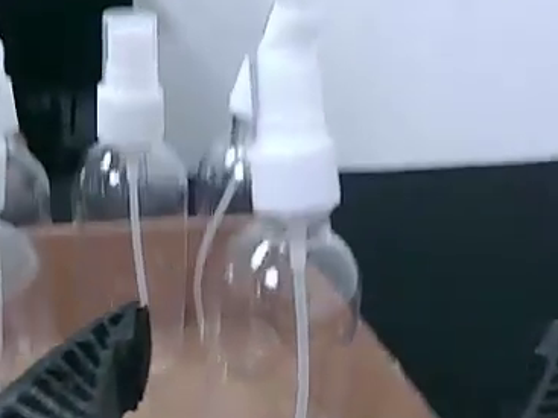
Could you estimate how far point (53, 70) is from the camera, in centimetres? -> 162.9
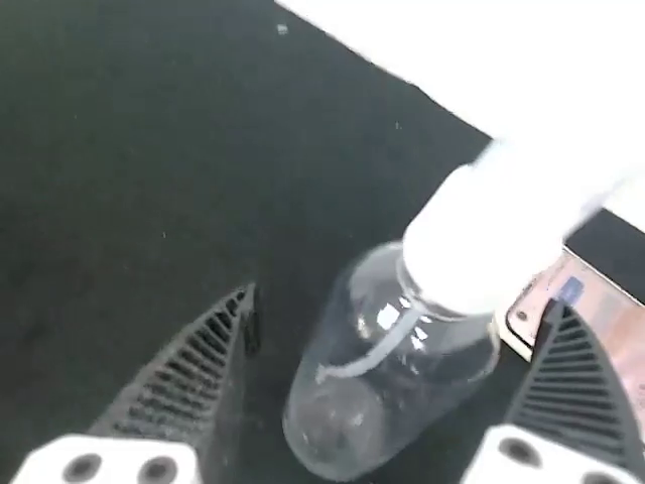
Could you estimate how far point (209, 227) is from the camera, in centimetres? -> 22.3
